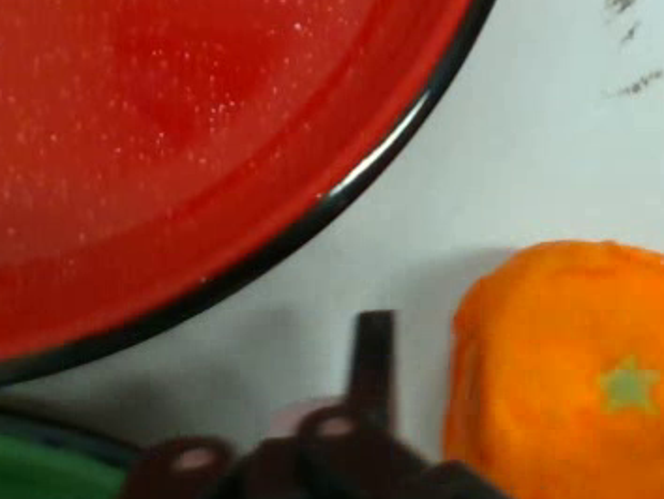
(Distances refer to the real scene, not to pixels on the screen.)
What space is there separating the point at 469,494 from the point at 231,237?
0.103m

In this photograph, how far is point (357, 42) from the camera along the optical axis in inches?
9.07

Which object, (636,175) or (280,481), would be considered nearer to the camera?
(280,481)

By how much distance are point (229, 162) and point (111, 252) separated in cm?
2.9

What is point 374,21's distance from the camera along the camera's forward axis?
23.0 centimetres

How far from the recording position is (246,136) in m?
0.232

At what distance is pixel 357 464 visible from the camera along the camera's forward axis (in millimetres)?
131

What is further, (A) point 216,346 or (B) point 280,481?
(A) point 216,346

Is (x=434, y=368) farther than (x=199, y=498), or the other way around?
(x=434, y=368)

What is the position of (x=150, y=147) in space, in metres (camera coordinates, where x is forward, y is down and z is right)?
(0.234, -0.021, -0.037)

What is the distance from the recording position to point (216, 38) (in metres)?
0.237

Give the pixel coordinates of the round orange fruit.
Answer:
[618,378]

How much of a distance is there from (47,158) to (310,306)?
2.40 inches

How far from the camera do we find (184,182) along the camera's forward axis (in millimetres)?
232

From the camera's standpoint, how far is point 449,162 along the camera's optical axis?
0.231 metres

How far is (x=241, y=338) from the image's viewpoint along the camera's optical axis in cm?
22.8

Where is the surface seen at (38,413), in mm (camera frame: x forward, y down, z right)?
(225, 31, -56)

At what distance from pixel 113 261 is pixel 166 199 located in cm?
1.7
